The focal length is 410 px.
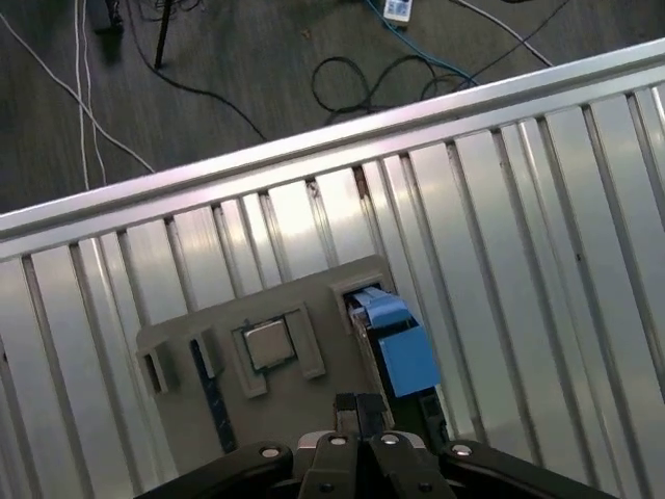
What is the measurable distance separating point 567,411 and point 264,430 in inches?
9.83

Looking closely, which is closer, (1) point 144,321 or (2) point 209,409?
(2) point 209,409

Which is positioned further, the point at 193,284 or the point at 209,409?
the point at 193,284

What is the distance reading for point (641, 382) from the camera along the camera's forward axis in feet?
1.116

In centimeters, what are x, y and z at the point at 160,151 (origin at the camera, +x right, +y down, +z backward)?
(-48.9, -29.7, -118.6)

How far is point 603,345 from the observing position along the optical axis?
344mm

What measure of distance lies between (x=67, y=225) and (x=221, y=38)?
3.441 feet

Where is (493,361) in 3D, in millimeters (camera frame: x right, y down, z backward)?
(134, 88, -339)

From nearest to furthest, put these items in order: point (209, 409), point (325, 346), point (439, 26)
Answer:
point (209, 409) → point (325, 346) → point (439, 26)

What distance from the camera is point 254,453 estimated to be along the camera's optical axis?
4.21 inches

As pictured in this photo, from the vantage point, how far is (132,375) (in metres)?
0.334

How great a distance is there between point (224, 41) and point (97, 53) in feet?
1.228

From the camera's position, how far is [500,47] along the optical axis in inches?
47.83

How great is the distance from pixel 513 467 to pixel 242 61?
1286 millimetres

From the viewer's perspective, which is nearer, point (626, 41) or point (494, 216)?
point (494, 216)

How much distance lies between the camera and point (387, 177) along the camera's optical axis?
13.46 inches

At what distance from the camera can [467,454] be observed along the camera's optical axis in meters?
0.108

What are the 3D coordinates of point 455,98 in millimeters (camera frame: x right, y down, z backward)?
(105, -130, -342)

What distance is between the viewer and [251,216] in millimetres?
338

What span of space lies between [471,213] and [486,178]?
32 mm

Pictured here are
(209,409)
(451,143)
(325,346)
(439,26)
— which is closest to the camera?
(209,409)

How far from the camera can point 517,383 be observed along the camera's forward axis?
341 millimetres

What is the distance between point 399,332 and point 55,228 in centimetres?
30.8
